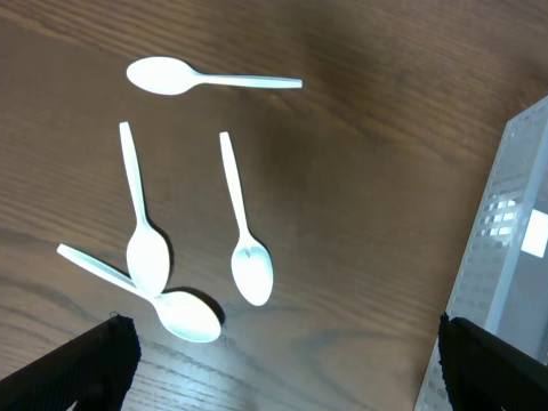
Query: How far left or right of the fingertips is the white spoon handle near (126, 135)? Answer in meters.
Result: 0.155 m to the left.
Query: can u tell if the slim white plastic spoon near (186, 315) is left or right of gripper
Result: Left.
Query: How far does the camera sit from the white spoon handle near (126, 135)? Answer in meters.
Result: 0.358 m.
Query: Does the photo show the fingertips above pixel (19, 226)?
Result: No.
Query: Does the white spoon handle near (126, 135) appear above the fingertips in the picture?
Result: Yes.
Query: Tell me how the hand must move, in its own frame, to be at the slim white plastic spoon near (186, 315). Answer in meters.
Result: 0.090 m to the left, 0.166 m down, 0.187 m forward.
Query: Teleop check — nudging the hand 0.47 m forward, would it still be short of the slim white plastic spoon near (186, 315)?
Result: No.
